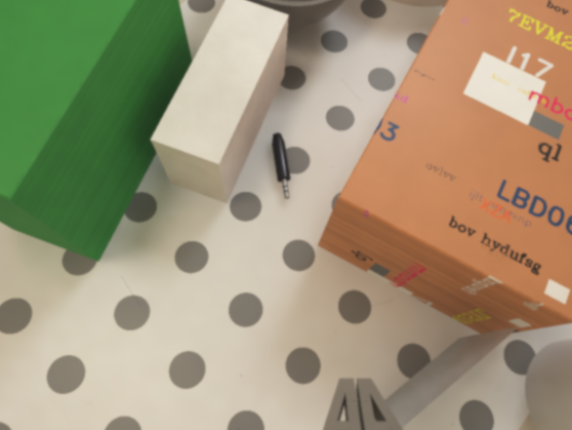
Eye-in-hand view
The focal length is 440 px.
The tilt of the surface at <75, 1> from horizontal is 0 deg.
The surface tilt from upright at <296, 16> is 18 deg.
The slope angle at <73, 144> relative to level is 90 deg.
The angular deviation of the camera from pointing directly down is 21 deg.
